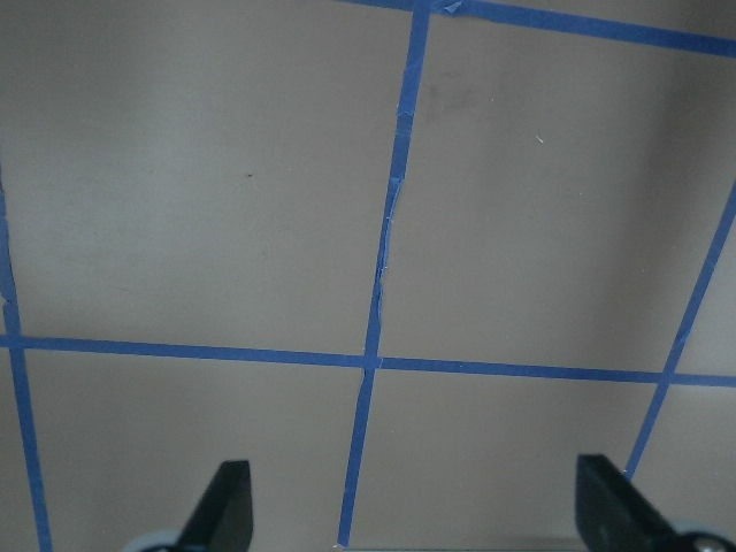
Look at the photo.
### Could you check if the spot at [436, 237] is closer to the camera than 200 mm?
no

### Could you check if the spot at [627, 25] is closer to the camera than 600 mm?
yes

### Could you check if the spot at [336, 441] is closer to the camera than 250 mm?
no

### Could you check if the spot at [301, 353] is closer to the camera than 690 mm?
yes

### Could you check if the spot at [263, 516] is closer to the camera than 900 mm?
yes

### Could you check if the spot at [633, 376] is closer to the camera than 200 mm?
no

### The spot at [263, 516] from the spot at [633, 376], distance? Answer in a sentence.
The actual distance between the spot at [263, 516] and the spot at [633, 376] is close to 318 mm.

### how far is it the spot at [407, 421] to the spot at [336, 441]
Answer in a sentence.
The Euclidean distance from the spot at [407, 421] to the spot at [336, 441] measures 58 mm.

